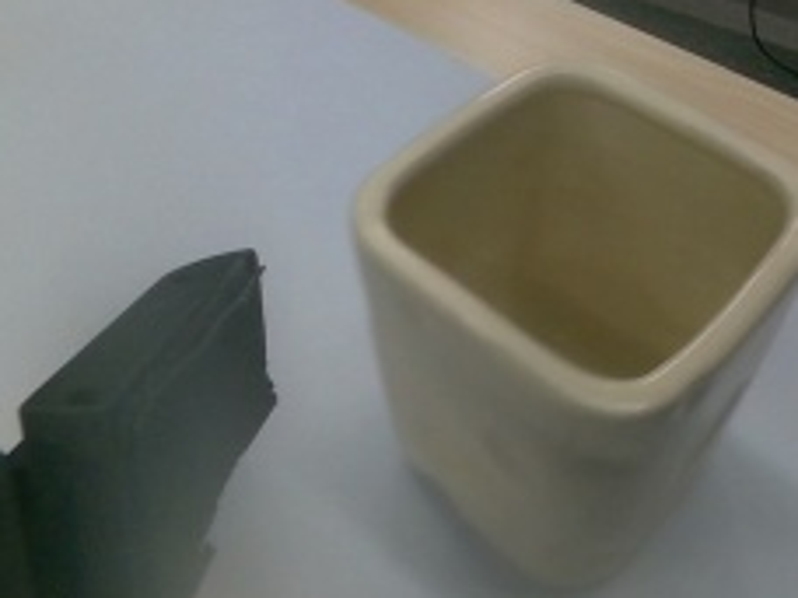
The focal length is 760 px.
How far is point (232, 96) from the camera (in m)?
0.351
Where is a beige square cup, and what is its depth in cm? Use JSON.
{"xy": [582, 232], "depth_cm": 22.8}
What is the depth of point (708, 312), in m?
0.212
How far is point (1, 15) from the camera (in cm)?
39.7
